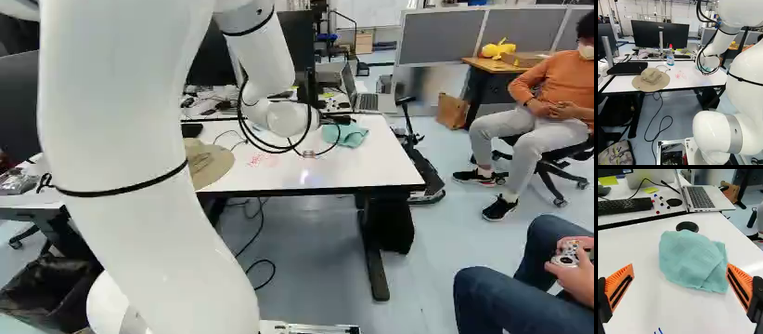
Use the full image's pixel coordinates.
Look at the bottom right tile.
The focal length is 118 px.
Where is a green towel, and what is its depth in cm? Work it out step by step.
Position in the image: (691, 258)
Endpoints: (689, 287), (699, 234)
Size in pixels = sqrt((699 - 689)^2 + (287 - 234)^2) = 54 px
Real size ≈ 14.8 cm
Depth = focal length * real size / size in pixels = 118 * 14.8 / 54 = 32.3 cm
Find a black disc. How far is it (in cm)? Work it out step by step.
Position in the image: (687, 226)
Endpoints: (676, 225), (698, 227)
Size in pixels = sqrt((698 - 676)^2 + (227 - 225)^2) = 22 px
Real size ≈ 8.9 cm
Depth = focal length * real size / size in pixels = 118 * 8.9 / 22 = 47.7 cm
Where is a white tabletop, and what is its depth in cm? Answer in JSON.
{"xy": [635, 301], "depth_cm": 27.1}
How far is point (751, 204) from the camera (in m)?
2.211
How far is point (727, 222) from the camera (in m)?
0.494
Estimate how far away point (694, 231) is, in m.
0.453
